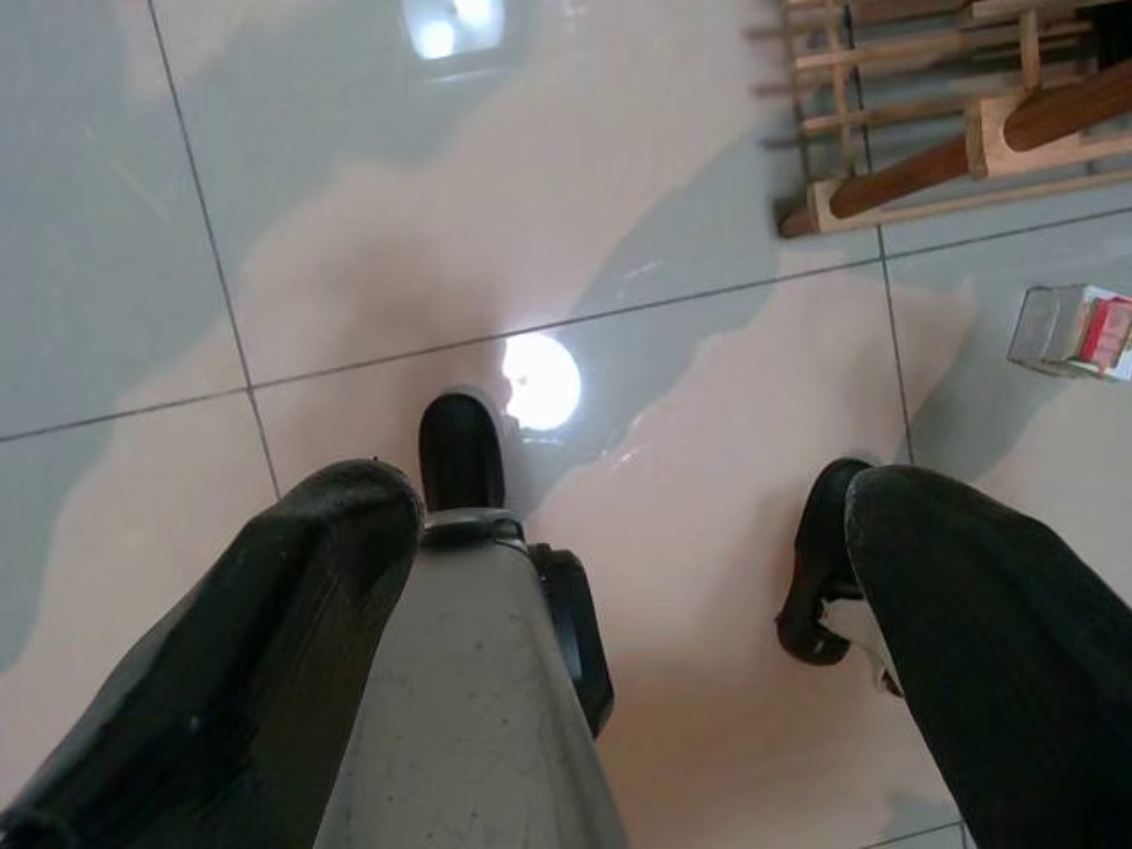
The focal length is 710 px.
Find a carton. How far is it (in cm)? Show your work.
Position in the image: (1069, 329)
Endpoints: (1068, 373), (1076, 283)
Size in pixels = √((1076 − 1068)² + (373 − 283)²) = 90 px
Actual size ≈ 8.1 cm
Depth = focal length × actual size ÷ size in pixels = 710 × 8.1 ÷ 90 = 63.9 cm
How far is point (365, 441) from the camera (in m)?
0.652
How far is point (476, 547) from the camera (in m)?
0.260
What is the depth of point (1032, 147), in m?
0.386
